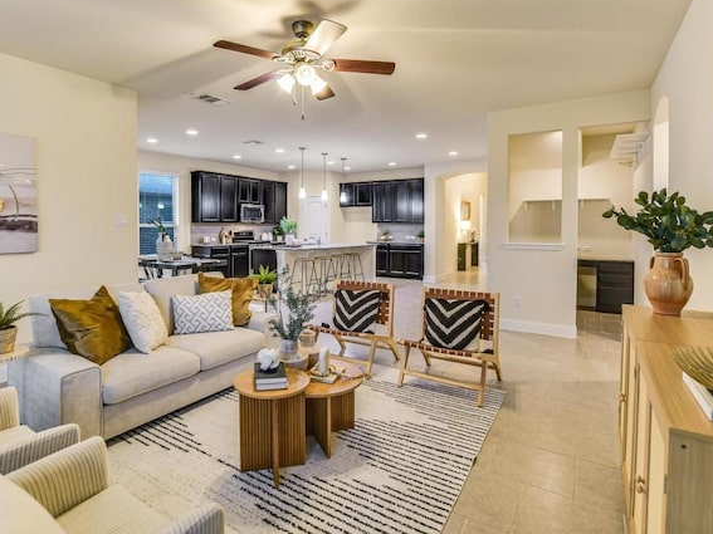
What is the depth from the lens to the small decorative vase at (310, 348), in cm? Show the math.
Edge pixels: (307, 327), (310, 369)
Actual size across the view ≈ 27.3 cm
Size in pixels = √((310 - 307)² + (369 - 327)²) = 42 px
Focal length ≈ 400 px
Depth = focal length × actual size / size in pixels = 400 × 27.3 / 42 = 260.0 cm
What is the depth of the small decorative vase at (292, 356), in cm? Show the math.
Edge pixels: (294, 340), (294, 368)
Actual size across the view ≈ 16.5 cm
Size in pixels = 368 - 340 = 28 px
Depth = focal length × actual size / size in pixels = 400 × 16.5 / 28 = 235.7 cm
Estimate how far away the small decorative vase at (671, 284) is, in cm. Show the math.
Edge pixels: (668, 253), (668, 316)
Actual size across the view ≈ 29.9 cm
Size in pixels = 316 - 253 = 63 px
Depth = focal length × actual size / size in pixels = 400 × 29.9 / 63 = 189.8 cm
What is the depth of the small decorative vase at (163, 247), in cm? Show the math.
Edge pixels: (163, 233), (163, 261)
Actual size across the view ≈ 42.0 cm
Size in pixels = 261 - 233 = 28 px
Depth = focal length × actual size / size in pixels = 400 × 42.0 / 28 = 600.0 cm
